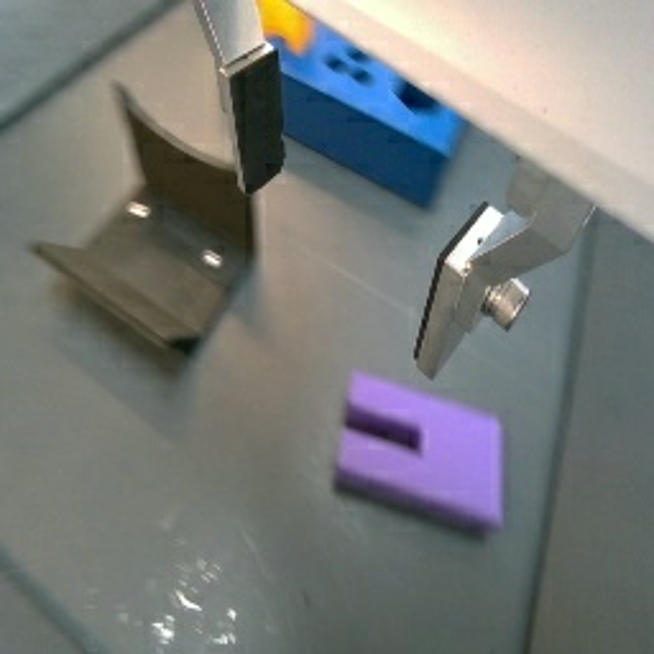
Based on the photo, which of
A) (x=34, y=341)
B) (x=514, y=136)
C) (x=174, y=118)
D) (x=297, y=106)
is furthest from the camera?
(x=174, y=118)

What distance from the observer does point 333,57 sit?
1.241 feet

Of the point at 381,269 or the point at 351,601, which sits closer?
the point at 351,601

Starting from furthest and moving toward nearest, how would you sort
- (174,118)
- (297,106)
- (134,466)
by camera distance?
(174,118)
(297,106)
(134,466)

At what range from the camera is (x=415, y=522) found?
0.249 meters

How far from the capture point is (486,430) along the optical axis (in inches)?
10.15

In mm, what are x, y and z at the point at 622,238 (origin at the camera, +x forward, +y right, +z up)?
(338, 259, 57)

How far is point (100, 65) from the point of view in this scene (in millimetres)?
430

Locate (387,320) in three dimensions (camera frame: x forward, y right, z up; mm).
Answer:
(314, 53, 4)

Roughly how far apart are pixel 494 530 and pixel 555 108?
220mm

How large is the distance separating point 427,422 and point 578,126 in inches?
8.28

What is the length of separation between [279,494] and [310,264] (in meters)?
0.145

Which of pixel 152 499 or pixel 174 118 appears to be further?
pixel 174 118

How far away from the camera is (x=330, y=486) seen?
255 millimetres

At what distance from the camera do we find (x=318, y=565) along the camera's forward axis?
23.5 cm

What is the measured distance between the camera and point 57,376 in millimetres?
274

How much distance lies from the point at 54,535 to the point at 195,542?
0.082m

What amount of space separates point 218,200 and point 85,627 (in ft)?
0.729

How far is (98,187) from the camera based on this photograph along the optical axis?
0.352 meters

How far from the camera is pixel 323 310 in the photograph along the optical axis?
12.34 inches

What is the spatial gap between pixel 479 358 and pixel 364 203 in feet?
0.480

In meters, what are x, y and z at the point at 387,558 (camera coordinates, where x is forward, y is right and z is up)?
(0.239, 0.041, -0.105)

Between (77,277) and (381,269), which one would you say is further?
(381,269)
